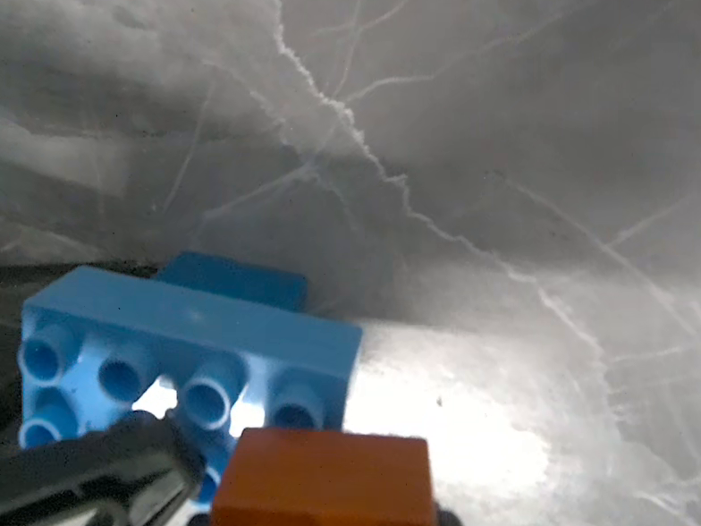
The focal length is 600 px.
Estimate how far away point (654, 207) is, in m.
0.124
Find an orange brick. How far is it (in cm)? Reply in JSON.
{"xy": [323, 502], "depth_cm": 8.3}
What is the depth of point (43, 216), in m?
0.153
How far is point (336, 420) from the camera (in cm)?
11.0
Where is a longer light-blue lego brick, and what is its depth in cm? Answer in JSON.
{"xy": [114, 331], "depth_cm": 11.4}
